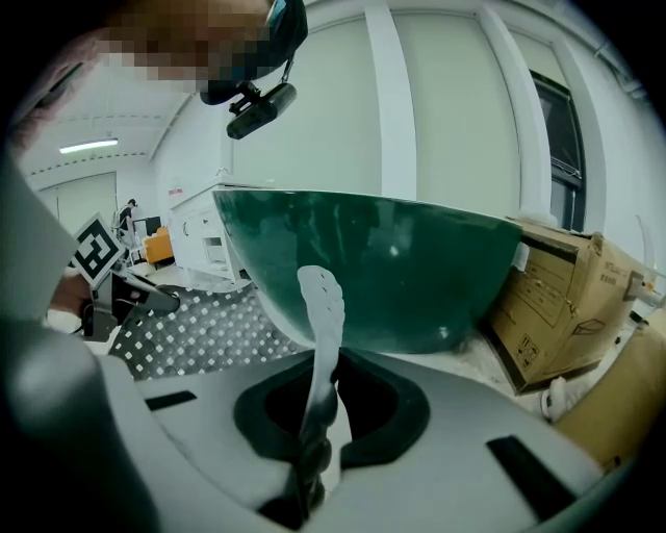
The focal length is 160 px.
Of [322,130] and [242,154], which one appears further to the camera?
[242,154]

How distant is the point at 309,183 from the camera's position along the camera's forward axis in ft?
4.04

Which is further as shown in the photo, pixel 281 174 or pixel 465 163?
pixel 281 174

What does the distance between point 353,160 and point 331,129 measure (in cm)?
35.7

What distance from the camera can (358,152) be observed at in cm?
102.4

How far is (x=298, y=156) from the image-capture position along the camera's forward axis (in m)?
1.20

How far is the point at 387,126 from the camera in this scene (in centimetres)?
78.3

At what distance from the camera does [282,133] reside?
1192 mm

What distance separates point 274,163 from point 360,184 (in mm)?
900

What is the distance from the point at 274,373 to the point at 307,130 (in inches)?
64.96

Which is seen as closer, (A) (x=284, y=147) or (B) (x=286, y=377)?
(B) (x=286, y=377)

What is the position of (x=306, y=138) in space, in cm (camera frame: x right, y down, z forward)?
(-25.4, -113.2, 113.0)

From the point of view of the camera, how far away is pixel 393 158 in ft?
2.73

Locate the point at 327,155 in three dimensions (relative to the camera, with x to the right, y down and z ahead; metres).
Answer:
(-0.068, -0.919, 1.114)

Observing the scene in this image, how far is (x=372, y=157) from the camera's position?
3.289ft

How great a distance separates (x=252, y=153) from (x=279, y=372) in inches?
80.43

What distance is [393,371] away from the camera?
68mm
